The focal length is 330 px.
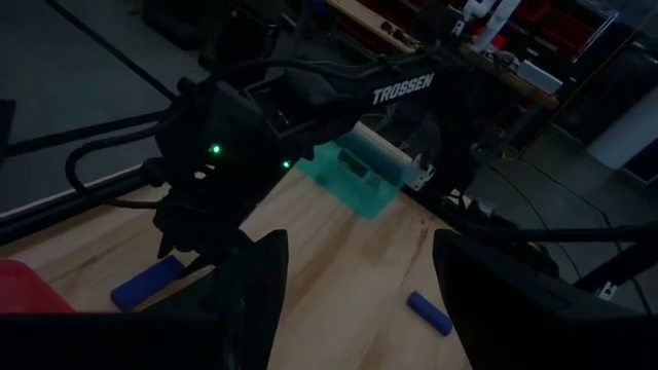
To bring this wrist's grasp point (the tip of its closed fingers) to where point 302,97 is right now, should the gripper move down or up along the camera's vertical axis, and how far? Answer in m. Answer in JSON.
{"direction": "up", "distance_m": 0.104}

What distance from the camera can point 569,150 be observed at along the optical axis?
16.997 feet

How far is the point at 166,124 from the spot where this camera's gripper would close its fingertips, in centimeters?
23.0

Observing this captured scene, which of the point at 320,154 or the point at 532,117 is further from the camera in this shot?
the point at 532,117

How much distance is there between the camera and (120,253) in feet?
1.294

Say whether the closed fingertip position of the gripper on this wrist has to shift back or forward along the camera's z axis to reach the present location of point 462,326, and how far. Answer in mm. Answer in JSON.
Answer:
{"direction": "back", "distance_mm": 22}

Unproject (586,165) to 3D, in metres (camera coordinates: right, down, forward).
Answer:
(3.860, -0.335, 4.980)

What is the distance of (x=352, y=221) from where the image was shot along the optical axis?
63.0 centimetres

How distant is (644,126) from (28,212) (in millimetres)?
6003

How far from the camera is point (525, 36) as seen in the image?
10.733ft

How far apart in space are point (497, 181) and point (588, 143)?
7.353 ft

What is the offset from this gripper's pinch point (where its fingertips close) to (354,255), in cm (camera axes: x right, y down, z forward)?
(2.9, 9.5, 45.5)

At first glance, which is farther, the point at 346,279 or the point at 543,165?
the point at 543,165

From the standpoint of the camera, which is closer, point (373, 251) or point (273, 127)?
point (273, 127)

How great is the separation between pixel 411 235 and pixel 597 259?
3.540m

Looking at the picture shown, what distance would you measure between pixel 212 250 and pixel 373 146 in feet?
1.651

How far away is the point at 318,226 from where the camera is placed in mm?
578

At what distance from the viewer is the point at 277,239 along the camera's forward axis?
94 millimetres

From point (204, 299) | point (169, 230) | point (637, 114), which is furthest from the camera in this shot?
point (637, 114)

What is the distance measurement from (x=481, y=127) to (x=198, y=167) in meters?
3.315

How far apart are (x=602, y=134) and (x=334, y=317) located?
220.61 inches

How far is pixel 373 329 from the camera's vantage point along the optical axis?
0.472 metres

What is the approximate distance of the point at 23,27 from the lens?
197.6cm

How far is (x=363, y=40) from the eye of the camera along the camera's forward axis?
3.870 meters

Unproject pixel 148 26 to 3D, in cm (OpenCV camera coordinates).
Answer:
(-146.9, -130.2, 265.0)

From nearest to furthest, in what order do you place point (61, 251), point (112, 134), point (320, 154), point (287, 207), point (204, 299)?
point (204, 299)
point (61, 251)
point (287, 207)
point (320, 154)
point (112, 134)

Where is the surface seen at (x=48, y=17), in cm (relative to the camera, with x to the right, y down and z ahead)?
(-184.3, -111.0, 215.2)
